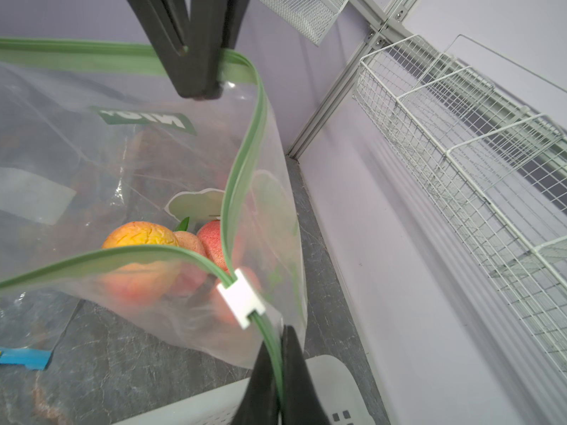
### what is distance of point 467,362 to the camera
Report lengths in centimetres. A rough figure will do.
35 centimetres

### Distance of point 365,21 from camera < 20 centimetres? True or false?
false

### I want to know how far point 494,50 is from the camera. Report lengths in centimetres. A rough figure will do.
39 centimetres

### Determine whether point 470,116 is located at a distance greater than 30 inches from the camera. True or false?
false

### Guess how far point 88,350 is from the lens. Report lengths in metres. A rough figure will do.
0.24 metres

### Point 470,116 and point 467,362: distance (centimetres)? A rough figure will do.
35 centimetres

